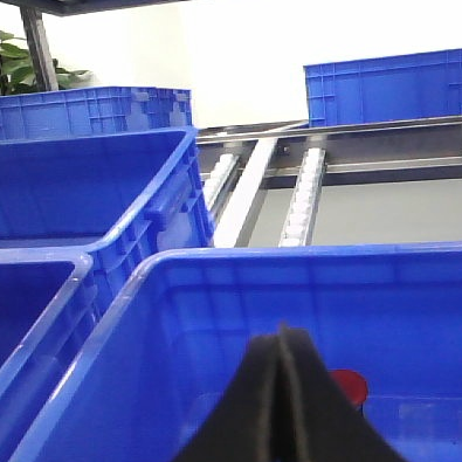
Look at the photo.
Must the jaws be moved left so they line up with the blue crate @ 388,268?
No.
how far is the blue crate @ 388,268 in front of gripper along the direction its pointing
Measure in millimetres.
307
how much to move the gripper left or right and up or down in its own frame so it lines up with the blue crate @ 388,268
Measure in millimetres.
92 to the right and 123 down
